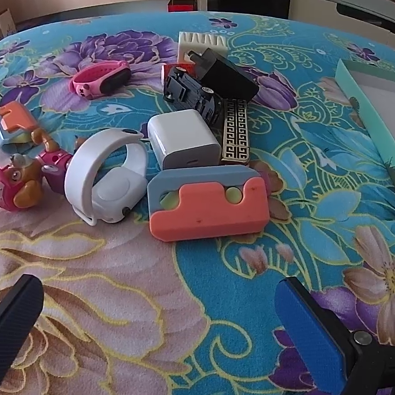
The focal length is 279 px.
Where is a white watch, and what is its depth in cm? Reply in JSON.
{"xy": [107, 182], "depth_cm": 18.4}
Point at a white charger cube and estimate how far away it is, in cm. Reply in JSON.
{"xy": [183, 140], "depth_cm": 18.3}
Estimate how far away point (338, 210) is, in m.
0.166
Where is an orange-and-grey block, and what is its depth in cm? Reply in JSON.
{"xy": [209, 204], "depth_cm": 15.4}
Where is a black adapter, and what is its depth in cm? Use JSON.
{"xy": [227, 73], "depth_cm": 22.0}
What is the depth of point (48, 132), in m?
0.241
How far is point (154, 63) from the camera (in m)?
0.307
